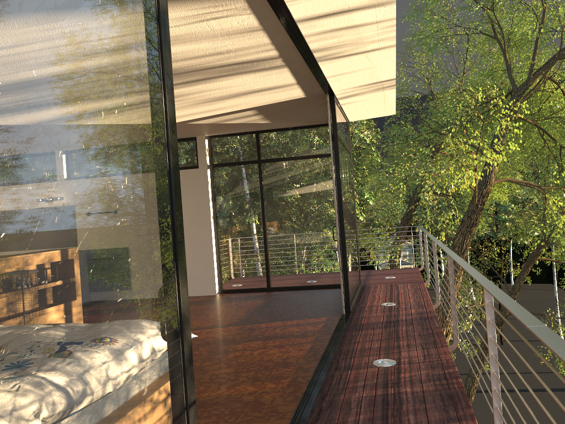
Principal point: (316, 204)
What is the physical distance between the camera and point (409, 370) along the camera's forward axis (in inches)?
136

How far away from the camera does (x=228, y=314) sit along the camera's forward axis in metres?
5.97

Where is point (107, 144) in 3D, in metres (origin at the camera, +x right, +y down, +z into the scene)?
(-0.44, -0.13, 1.03)

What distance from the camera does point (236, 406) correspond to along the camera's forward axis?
3.06 m

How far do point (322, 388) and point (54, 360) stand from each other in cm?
262

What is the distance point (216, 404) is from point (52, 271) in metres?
2.55

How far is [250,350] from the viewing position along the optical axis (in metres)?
4.30

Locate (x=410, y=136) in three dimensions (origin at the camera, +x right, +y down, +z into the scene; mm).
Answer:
(2263, -1643, 11782)

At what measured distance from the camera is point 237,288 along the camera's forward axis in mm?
7600

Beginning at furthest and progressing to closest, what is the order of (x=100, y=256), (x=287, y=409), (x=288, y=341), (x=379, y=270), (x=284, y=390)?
(x=379, y=270) → (x=288, y=341) → (x=284, y=390) → (x=287, y=409) → (x=100, y=256)

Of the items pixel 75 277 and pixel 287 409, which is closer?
pixel 75 277

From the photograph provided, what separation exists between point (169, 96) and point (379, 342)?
11.2ft

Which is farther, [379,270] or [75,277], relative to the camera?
[379,270]

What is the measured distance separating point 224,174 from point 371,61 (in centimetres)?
364

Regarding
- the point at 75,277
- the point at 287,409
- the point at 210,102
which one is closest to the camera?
the point at 75,277

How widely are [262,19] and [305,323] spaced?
10.4 feet

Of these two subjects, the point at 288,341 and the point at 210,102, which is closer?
the point at 288,341

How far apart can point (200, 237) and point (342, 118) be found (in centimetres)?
296

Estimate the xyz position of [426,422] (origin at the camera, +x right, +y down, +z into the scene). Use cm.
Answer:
(59, 117, 261)

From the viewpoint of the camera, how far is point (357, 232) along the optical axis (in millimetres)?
7229

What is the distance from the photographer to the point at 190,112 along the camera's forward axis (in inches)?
196

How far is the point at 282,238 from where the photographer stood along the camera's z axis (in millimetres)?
7484

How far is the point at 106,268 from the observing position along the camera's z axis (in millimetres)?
991
